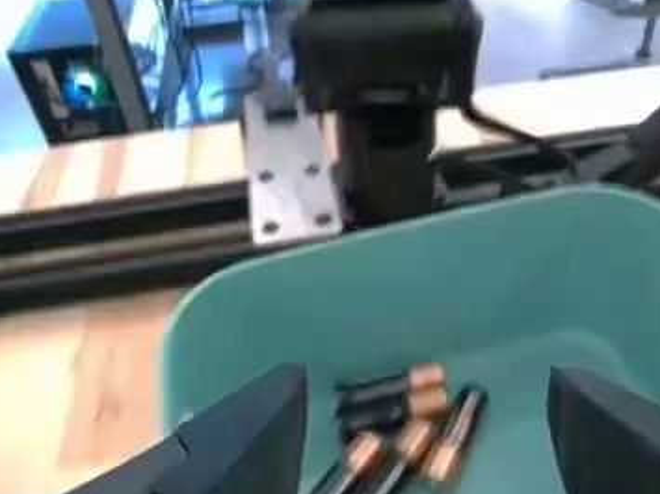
Prompt: camera-to-point at (198, 110) minus camera-to-point at (36, 84)? A rough figure will do. Use a full sentence.
Response: Along the viewing axis, the point at (198, 110) lies beyond the point at (36, 84) by 0.4 m.

Prompt: Say the depth of the point at (608, 377). A rough figure will do. Tell me briefly.
Response: The depth at the point at (608, 377) is 0.3 m.

Prompt: Straight-line distance, the point at (181, 179) to the point at (198, 461)? A rough figure will do. Use a full sentence.
Response: Taking depth into account, the point at (181, 179) and the point at (198, 461) are 0.4 m apart.

Prompt: How far is the point at (36, 84) located from the point at (198, 110)? A rough figure will do. Use a full sentence.
Response: The point at (36, 84) and the point at (198, 110) are 0.5 m apart.

